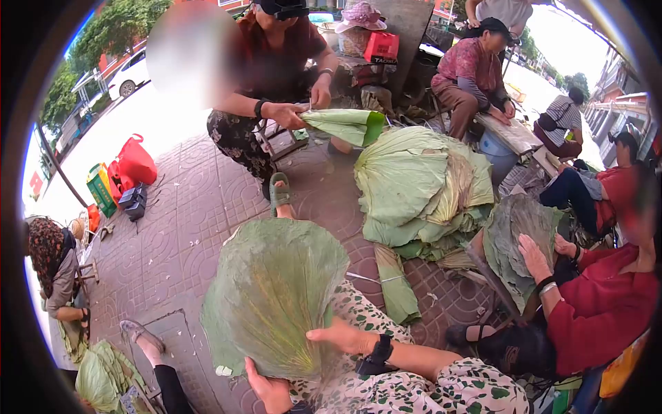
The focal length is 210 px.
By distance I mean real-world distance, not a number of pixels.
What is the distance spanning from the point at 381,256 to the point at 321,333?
0.494 meters

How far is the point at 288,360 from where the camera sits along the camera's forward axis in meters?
0.327

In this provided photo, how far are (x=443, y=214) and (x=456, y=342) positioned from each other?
0.515 metres

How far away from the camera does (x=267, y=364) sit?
32.1 centimetres

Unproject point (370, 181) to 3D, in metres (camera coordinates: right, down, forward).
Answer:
(0.098, -0.144, 0.853)

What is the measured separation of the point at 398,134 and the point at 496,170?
74.5 cm

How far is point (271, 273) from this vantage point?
0.400 metres

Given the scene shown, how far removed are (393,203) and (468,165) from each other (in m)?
0.405

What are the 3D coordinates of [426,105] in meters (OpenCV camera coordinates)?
(0.627, -0.871, 1.421)

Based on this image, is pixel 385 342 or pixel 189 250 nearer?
pixel 385 342

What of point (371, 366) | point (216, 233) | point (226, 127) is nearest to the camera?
point (371, 366)

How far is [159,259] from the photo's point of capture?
2.517ft

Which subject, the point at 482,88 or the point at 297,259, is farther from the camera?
the point at 482,88

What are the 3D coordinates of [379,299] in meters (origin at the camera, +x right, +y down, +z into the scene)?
(0.126, 0.317, 0.771)

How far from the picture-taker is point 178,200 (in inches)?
38.72

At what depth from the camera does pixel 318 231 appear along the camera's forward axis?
1.502ft

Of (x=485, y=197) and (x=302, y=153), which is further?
(x=302, y=153)

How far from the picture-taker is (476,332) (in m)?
0.623

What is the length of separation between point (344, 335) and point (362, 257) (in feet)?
1.672

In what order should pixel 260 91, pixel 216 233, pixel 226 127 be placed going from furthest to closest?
pixel 216 233
pixel 260 91
pixel 226 127

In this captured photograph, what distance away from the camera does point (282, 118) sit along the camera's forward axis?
598mm

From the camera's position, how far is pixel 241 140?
69.6 centimetres

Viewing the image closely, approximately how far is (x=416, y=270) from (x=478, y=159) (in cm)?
59.4
